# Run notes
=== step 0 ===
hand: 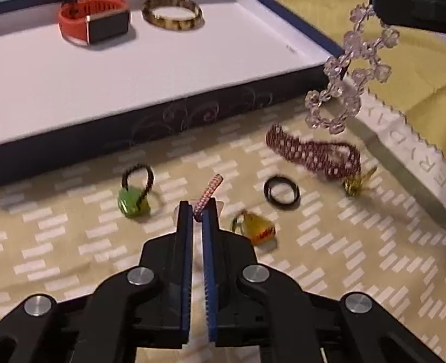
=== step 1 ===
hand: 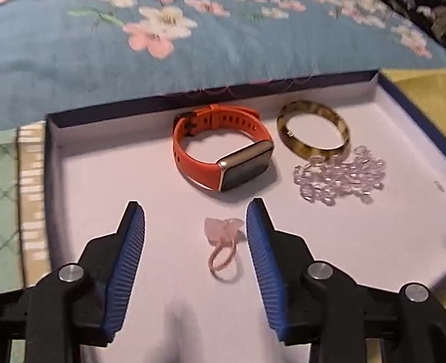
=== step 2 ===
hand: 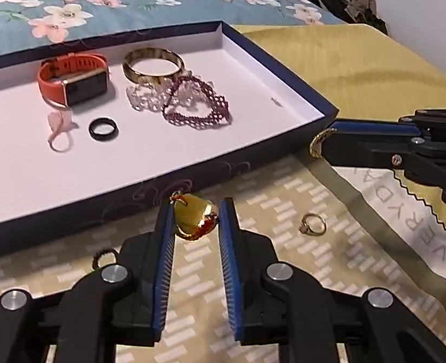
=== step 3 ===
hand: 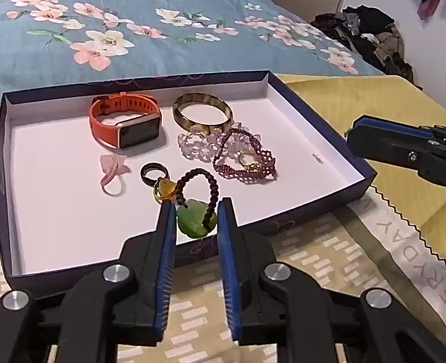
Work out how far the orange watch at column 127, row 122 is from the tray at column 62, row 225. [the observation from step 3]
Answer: Approximately 10.0 cm
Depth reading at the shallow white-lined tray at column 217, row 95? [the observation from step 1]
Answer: Approximately 23.1 cm
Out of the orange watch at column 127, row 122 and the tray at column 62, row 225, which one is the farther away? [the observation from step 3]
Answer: The orange watch
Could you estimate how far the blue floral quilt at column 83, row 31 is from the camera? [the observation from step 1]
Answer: Approximately 38.3 cm
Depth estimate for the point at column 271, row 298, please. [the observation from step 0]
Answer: Approximately 7.6 cm
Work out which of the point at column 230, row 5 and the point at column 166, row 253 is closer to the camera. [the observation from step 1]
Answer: The point at column 166, row 253
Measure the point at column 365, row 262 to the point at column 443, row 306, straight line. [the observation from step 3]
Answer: Approximately 8.9 cm
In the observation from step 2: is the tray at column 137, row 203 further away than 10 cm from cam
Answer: Yes
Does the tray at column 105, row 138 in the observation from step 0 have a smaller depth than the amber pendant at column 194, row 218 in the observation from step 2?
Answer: No
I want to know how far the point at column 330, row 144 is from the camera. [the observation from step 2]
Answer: Approximately 16.3 cm
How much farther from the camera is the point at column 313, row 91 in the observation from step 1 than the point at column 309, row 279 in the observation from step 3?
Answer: 18.4 cm
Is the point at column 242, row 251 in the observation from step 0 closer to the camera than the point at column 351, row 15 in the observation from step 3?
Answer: Yes
